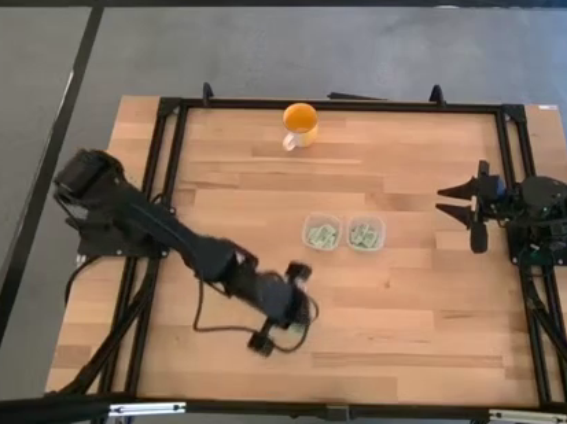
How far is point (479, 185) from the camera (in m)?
0.876
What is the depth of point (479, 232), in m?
0.816
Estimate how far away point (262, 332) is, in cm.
79.3
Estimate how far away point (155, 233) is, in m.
0.680
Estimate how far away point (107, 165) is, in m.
0.699
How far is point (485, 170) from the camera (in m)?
0.879
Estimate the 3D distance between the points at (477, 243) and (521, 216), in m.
0.101
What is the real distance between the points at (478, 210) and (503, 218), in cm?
4.8
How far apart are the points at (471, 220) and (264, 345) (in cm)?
45.2
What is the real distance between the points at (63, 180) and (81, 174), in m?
0.026
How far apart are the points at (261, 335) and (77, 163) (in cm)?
42.3
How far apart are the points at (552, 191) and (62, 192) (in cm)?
79.8
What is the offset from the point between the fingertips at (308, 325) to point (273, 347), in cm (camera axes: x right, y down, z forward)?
-5.6, 0.8, -9.3
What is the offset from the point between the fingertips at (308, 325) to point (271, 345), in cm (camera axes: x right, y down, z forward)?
-6.1, 0.1, -9.7
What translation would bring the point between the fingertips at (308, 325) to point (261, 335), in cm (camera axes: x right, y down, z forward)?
-8.0, -1.2, -8.5
